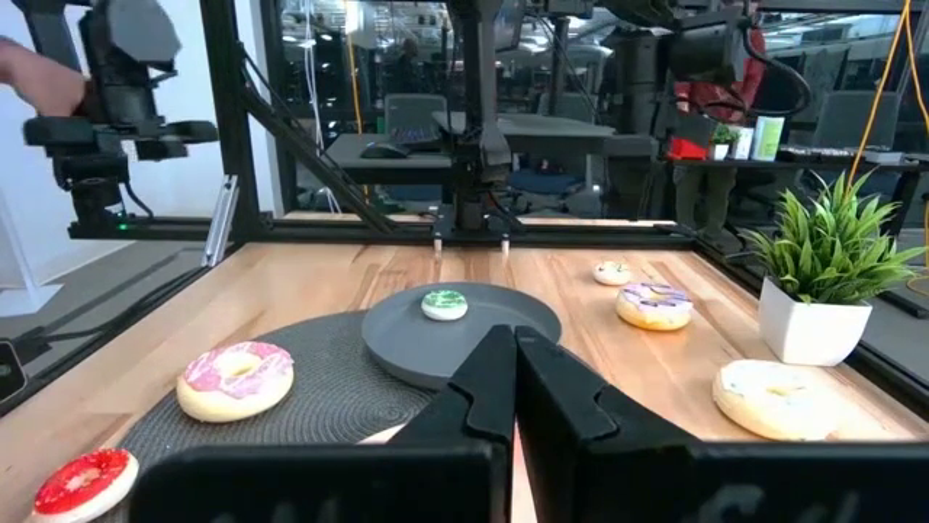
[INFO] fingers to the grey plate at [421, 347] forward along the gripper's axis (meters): 0.297
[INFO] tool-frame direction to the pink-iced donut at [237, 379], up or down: down
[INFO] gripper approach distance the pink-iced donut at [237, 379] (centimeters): 20.8
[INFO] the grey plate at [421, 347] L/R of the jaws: left
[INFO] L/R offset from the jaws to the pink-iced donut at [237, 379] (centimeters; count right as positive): -18.9
